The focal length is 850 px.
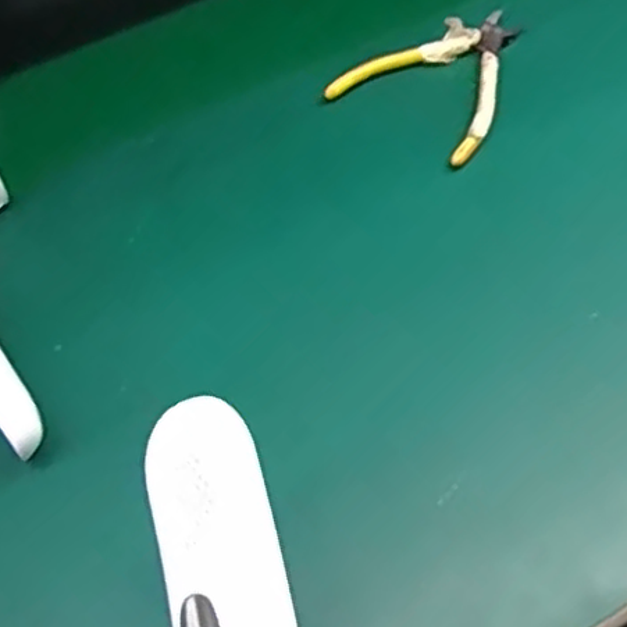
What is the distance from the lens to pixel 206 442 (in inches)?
12.59

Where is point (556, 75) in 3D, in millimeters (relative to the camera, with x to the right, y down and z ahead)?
(168, -167, 607)

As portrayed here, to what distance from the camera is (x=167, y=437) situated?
32.4 centimetres

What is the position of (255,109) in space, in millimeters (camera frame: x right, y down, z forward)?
(-41, -142, 585)

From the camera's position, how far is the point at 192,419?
0.323 m

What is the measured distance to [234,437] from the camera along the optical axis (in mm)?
321

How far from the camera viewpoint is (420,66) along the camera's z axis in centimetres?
60.2

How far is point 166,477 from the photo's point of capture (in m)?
0.319

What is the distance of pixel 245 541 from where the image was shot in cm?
30.9

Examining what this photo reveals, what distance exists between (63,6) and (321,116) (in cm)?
97.8

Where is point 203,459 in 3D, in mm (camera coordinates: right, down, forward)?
(-41, 54, 319)

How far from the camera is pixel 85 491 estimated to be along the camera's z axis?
452 mm

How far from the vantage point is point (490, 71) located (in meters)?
0.592
